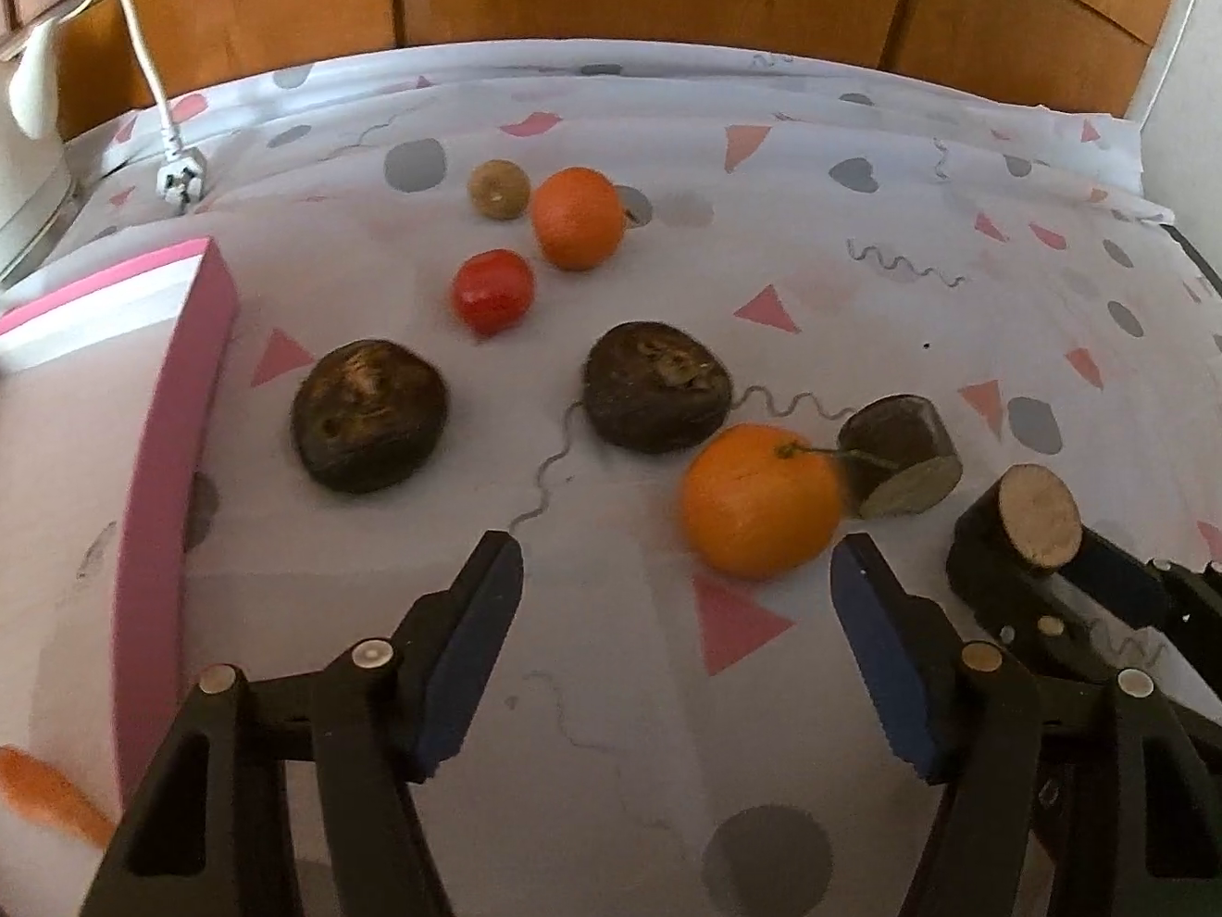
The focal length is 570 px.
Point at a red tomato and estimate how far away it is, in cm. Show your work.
Position in the image: (492, 292)
Endpoints: (462, 320), (523, 259)
Apparent size = √((523 - 462)² + (320 - 259)²) = 86 px
True size ≈ 2.9 cm
Depth = focal length · true size / apparent size = 570 · 2.9 / 86 = 19.2 cm
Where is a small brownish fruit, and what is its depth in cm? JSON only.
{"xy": [367, 413], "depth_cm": 13.3}
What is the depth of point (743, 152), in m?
0.269
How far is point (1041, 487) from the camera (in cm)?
14.3
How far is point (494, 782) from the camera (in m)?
0.098
